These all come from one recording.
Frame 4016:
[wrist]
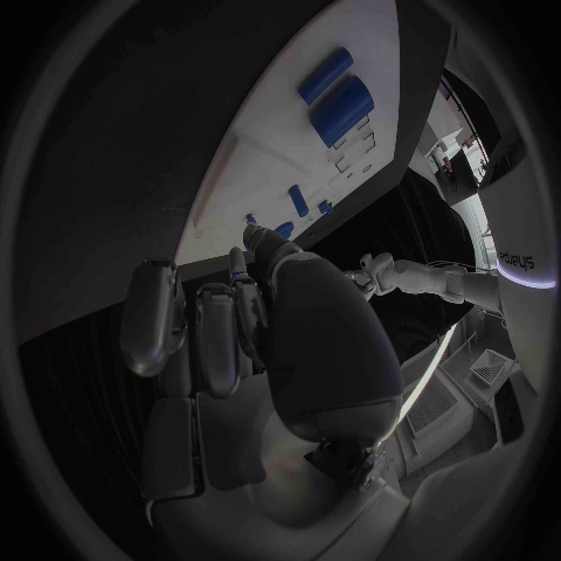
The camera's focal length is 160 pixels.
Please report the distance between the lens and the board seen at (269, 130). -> 4.7 inches
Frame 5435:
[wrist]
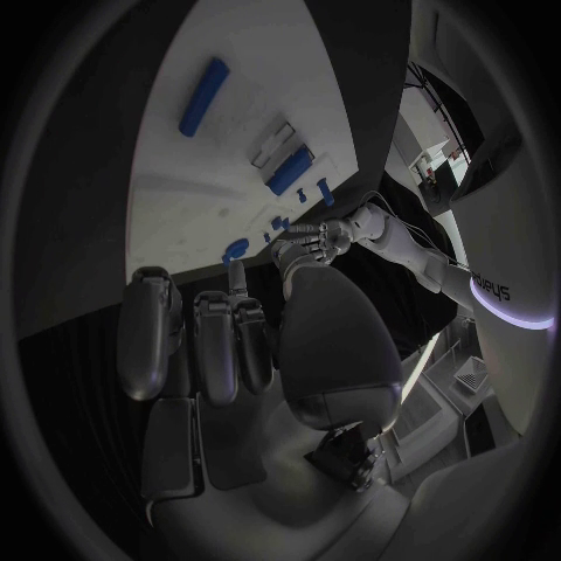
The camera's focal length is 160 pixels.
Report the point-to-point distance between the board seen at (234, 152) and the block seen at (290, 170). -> 2.8 inches
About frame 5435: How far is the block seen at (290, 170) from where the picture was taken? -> 7.0 inches
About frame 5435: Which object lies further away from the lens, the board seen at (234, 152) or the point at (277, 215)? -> the point at (277, 215)
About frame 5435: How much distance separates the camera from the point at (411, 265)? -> 15.5 inches
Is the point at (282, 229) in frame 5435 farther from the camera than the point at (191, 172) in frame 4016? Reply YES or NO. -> YES
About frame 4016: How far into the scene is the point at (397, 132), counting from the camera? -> 7.5 inches
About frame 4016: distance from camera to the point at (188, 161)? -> 4.4 inches
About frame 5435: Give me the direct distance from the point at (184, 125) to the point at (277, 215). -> 10.4 inches
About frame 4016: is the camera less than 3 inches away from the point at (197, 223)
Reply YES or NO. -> NO
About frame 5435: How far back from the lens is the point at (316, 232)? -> 15.0 inches
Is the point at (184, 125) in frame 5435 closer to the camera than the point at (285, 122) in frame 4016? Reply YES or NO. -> YES
